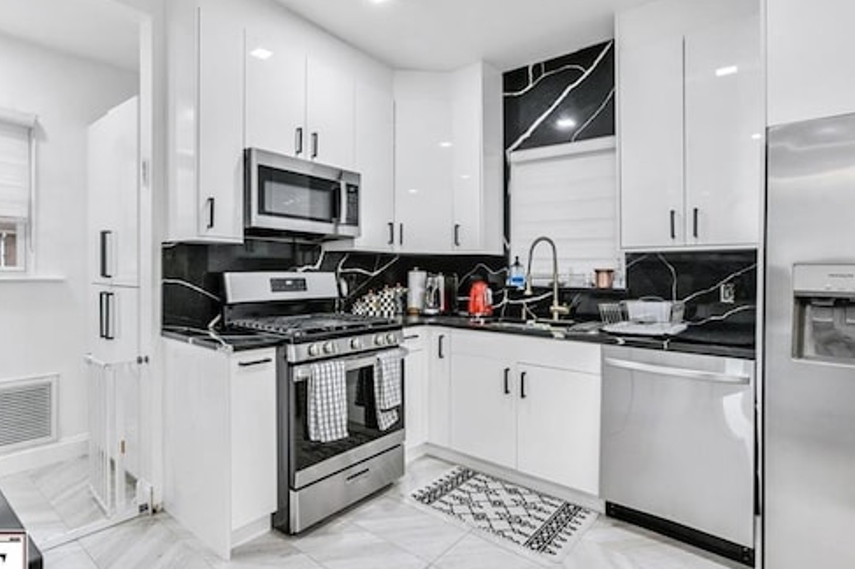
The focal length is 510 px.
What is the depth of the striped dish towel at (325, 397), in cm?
239.8
